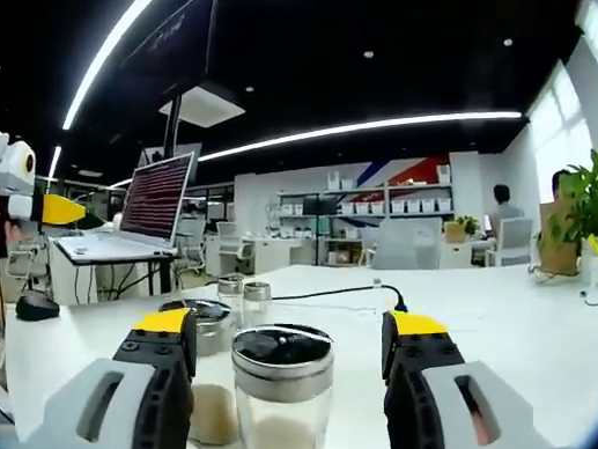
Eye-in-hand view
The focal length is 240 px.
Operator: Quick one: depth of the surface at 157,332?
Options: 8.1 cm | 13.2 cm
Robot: 8.1 cm
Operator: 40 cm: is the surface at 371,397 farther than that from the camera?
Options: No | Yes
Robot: No
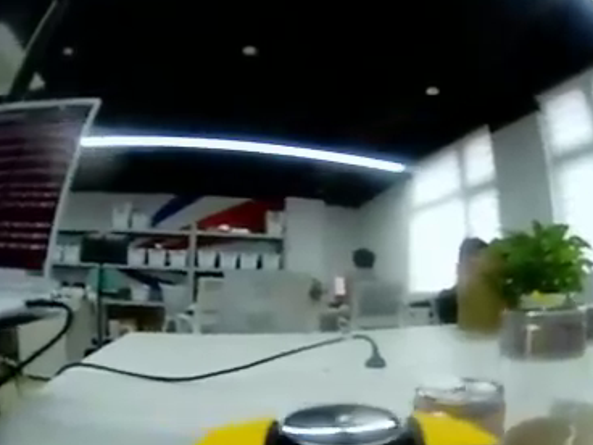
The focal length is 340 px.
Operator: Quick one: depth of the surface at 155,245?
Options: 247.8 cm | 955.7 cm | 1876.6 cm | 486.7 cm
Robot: 486.7 cm
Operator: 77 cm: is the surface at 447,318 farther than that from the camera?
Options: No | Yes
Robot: Yes
